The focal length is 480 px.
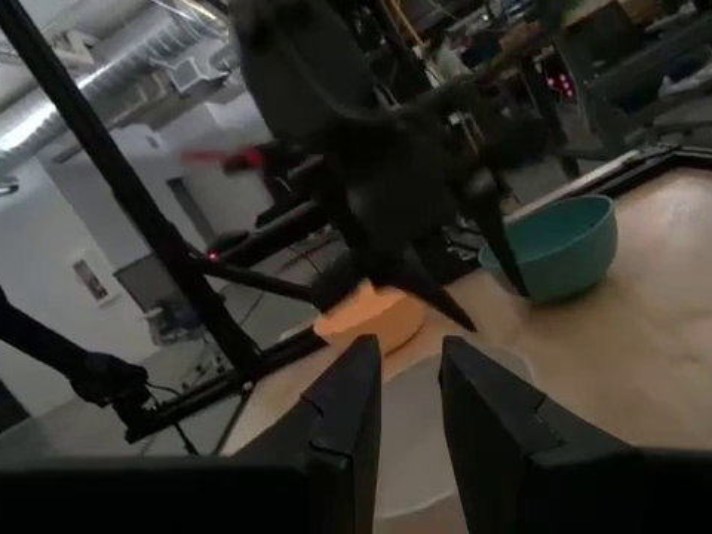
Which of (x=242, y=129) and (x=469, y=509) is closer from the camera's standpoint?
(x=469, y=509)

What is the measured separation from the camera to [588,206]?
0.54 meters

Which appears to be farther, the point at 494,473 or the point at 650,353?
the point at 650,353

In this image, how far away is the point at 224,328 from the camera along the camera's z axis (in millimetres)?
804

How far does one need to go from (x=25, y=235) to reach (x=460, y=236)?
14.169 feet

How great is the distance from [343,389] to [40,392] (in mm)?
4950

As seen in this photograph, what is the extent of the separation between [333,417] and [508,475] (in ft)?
0.08

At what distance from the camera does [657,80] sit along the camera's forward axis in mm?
2329

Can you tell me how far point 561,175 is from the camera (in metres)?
3.10

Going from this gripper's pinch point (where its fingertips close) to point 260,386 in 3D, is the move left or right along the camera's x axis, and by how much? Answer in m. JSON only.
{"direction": "left", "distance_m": 0.168}

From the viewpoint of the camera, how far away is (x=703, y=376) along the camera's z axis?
0.32 meters

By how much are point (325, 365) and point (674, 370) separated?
0.47 m

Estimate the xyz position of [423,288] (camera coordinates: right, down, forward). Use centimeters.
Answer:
(4.8, 1.5, 34.0)

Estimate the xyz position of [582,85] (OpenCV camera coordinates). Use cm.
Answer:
(107.9, -86.7, 227.2)

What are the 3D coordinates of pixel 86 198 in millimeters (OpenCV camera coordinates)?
(-2205, -565, 3956)

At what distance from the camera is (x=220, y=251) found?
3.476ft

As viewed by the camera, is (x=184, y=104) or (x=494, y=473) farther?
(x=184, y=104)

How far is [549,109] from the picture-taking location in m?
3.05

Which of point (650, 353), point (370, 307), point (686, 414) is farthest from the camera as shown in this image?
point (370, 307)

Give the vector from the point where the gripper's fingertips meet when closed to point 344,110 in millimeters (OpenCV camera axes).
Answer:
(-18, -100, 141)

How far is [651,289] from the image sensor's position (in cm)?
44.4

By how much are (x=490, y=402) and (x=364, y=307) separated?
1.930ft

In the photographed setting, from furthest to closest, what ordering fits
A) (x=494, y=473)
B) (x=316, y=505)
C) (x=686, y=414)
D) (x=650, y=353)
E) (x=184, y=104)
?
1. (x=184, y=104)
2. (x=650, y=353)
3. (x=686, y=414)
4. (x=494, y=473)
5. (x=316, y=505)

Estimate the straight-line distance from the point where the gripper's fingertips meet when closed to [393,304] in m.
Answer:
0.49

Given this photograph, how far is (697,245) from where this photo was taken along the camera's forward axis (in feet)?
1.54

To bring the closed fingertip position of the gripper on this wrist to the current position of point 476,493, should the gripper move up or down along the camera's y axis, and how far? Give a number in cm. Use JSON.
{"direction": "down", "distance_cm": 1.7}

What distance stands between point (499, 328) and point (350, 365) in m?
0.48
